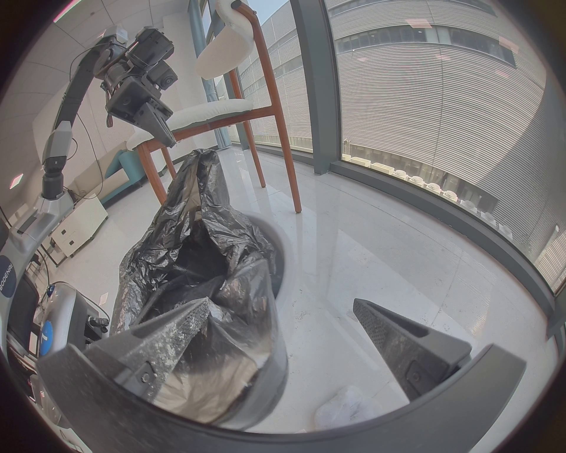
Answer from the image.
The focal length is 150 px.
- Quick one: depth of the spot at pixel (329, 101)? (in cm) Number only.
= 60.4
- Quick one: depth of the spot at pixel (269, 142)? (in cm) Number only.
= 144.7
- Quick one: depth of the spot at pixel (257, 140)? (in cm) Number only.
= 166.6
- Quick one: depth of the spot at pixel (211, 142)? (in cm) Number only.
= 253.5
